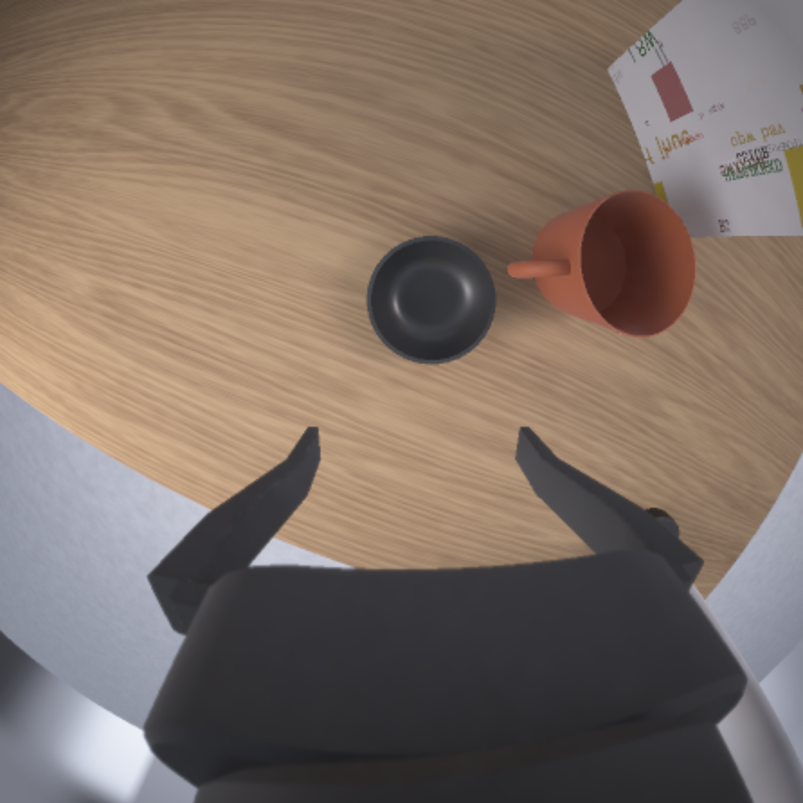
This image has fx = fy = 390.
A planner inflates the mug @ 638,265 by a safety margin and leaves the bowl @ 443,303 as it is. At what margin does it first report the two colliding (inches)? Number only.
0.5
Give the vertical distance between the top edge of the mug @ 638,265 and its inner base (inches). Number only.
3.3
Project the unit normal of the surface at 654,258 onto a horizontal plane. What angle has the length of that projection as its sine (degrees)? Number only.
89
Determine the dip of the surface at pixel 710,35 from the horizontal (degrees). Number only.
90
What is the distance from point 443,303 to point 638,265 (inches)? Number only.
6.0
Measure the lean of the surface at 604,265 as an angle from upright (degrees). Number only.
90
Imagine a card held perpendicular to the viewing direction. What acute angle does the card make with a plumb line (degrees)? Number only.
71
